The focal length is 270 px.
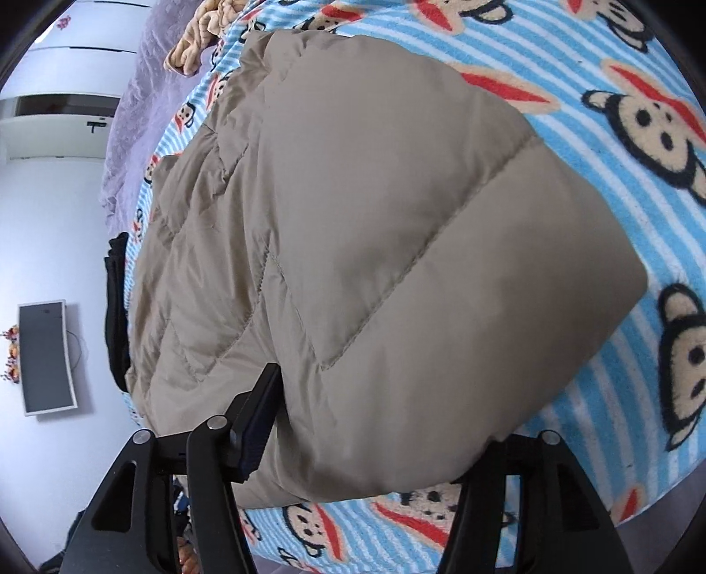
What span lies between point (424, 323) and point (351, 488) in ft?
0.211

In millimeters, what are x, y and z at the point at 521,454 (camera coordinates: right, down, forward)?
(51, 44, 57)

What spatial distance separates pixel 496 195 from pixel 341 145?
2.17 inches

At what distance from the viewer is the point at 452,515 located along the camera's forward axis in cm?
9.0

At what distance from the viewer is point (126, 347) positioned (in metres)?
0.603

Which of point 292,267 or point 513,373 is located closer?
point 513,373

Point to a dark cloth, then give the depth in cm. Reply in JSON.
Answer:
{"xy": [115, 309], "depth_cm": 57.4}

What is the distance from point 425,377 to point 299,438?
57 millimetres

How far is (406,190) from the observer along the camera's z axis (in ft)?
0.232

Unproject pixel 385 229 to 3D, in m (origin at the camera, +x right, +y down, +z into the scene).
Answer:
(0.011, -0.020, 0.074)

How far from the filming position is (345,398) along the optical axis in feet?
0.267

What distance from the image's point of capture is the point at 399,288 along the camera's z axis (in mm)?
75

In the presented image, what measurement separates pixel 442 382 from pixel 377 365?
0.020 meters

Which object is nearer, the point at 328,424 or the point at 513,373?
the point at 513,373

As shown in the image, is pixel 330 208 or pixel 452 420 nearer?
pixel 452 420

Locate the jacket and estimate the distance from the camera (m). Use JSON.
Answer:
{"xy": [374, 220], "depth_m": 0.076}

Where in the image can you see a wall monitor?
(46, 357)

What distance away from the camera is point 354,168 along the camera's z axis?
8.1 cm

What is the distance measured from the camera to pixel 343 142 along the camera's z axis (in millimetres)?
84

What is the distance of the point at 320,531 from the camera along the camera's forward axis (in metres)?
0.136
